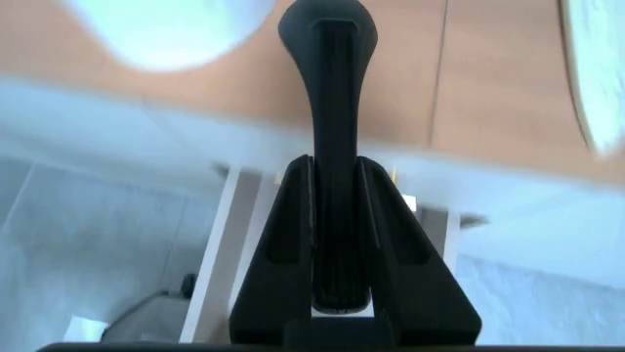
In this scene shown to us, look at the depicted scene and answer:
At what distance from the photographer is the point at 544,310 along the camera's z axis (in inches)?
32.26

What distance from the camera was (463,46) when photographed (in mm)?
210

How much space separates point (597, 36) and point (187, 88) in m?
0.271

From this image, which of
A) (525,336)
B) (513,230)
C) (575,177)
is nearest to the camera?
(575,177)

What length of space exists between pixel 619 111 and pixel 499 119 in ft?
0.235

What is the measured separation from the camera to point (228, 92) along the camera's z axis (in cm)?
21.4

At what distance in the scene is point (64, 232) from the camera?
0.992 meters

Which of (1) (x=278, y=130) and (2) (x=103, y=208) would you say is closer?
(1) (x=278, y=130)

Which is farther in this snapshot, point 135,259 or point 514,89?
point 135,259

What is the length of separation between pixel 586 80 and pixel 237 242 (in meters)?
0.513

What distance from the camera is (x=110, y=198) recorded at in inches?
39.41

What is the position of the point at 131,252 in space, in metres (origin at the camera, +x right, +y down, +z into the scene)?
(-0.541, 0.237, 0.959)

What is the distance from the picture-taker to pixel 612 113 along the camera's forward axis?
0.192 metres

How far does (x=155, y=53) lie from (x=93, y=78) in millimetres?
49

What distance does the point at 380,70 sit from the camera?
210mm

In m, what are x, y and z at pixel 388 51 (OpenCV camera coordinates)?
(0.052, -0.082, 0.214)

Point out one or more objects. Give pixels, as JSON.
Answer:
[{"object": "black handle", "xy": [327, 59]}]

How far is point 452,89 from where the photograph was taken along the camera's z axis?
0.202 m
